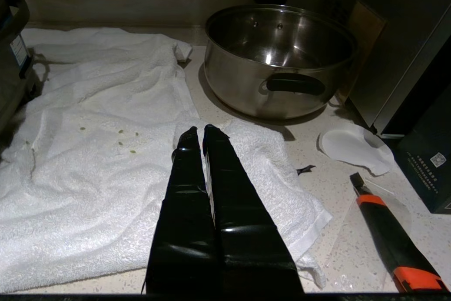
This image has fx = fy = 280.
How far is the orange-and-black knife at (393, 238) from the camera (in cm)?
33.8
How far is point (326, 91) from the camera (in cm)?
42.8
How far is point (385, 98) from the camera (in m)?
0.41
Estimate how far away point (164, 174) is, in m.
0.38
